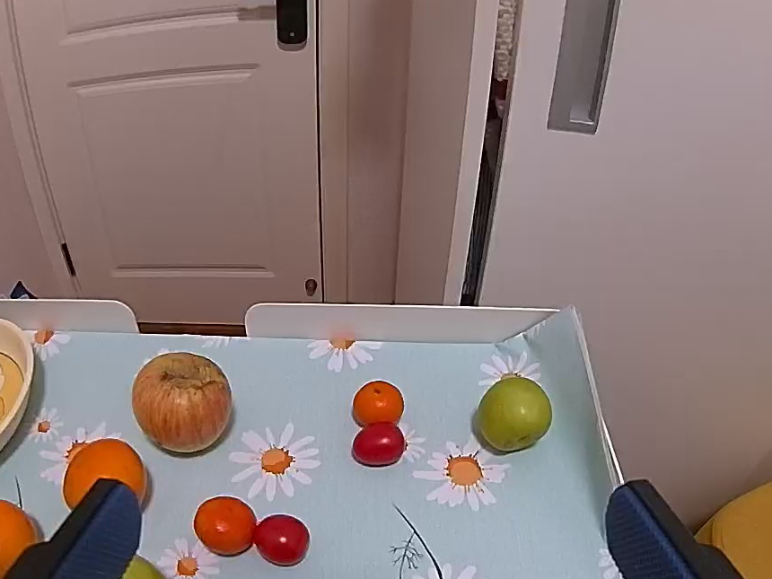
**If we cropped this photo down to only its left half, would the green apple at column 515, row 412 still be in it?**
No

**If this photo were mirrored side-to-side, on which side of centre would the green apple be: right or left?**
Left

